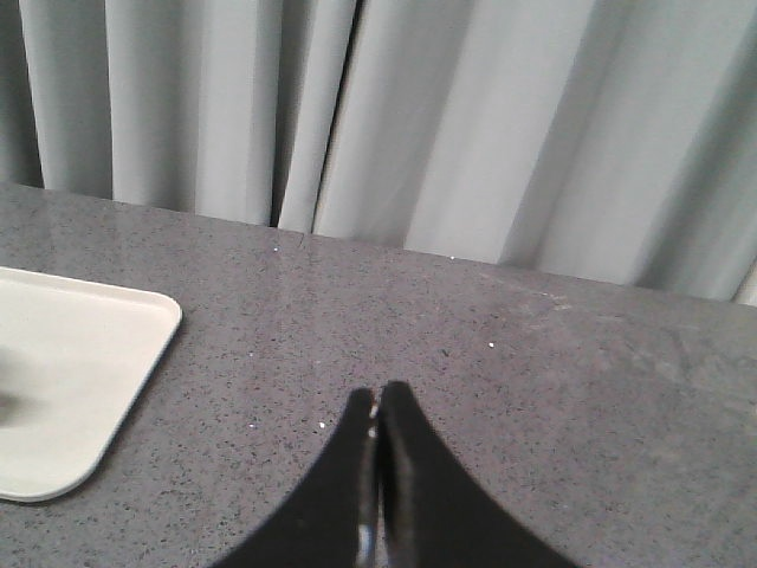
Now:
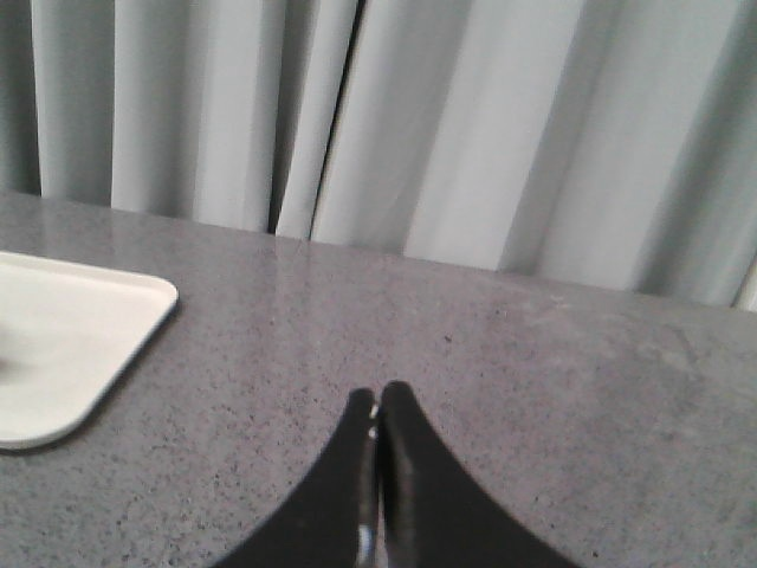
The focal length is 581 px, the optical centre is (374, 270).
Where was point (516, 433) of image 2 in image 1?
[506, 464]
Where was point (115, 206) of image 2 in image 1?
[117, 200]
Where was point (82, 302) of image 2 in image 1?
[89, 323]
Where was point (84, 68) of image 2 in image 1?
[78, 58]
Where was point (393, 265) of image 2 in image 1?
[394, 262]
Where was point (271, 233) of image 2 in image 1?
[273, 227]
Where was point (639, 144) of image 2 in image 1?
[649, 143]
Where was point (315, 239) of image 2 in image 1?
[317, 233]
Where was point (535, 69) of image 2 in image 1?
[544, 67]
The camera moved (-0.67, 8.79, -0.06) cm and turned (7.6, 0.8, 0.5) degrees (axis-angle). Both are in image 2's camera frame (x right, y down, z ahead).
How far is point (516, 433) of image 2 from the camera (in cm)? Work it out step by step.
Match in image 1: (506, 464)
Lens distortion: small
With the camera's turn undone = (506, 464) rotated by (-7.6, -0.8, -0.5) degrees = (507, 552)
Parallax in y = 552 - 433 = 119 px
Pixels from centre = 552 - 270 = 282 px
Depth = (focal length × move down - pixels from centre × move ahead) / parallax = (581 × 8.79 - 282 × (-0.06)) / 119 = (5106.99 - (-16.92)) / 119 = 5123.91 / 119 = 43.1 cm
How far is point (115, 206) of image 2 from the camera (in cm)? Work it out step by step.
Match in image 1: (117, 200)
Lens distortion: small
With the camera's turn undone = (117, 200) rotated by (-7.6, -0.8, -0.5) degrees = (109, 279)
Parallax in y = 279 - 206 = 73 px
Pixels from centre = 279 - 270 = 9 px
Depth = (focal length × move down - pixels from centre × move ahead) / parallax = (581 × 8.79 - 9 × (-0.06)) / 73 = (5106.99 - (-0.54)) / 73 = 5107.53 / 73 = 70.0 cm
